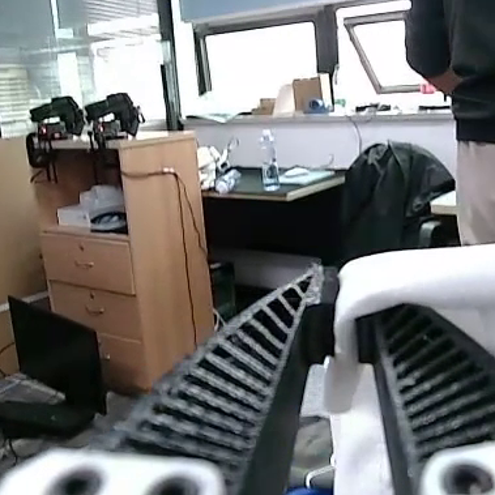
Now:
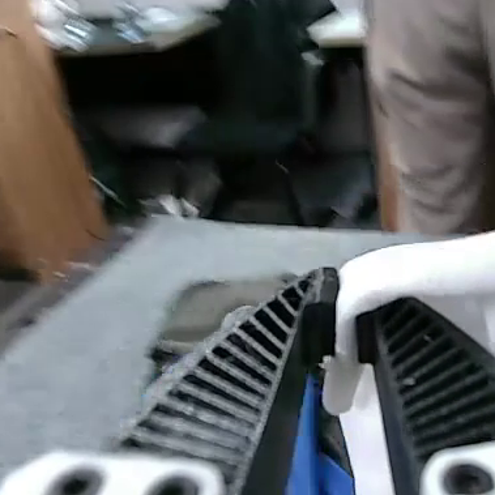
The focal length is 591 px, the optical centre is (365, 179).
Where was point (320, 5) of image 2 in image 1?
[441, 178]
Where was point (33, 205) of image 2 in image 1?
[159, 327]
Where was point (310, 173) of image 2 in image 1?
hidden
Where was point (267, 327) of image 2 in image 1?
on the gripper
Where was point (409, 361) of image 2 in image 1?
on the gripper
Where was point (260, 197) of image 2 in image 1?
hidden
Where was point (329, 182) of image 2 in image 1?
hidden
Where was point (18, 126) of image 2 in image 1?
[163, 254]
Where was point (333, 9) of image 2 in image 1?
[450, 178]
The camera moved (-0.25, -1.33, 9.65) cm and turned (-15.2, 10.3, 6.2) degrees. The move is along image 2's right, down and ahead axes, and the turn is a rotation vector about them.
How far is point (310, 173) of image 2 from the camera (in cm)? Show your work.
Match in image 1: hidden, so can't triangulate
Depth by eye ≈ 216.9 cm
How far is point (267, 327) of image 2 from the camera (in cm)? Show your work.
Match in image 1: it moves with the camera, so can't triangulate
Depth by eye ≈ 11.1 cm
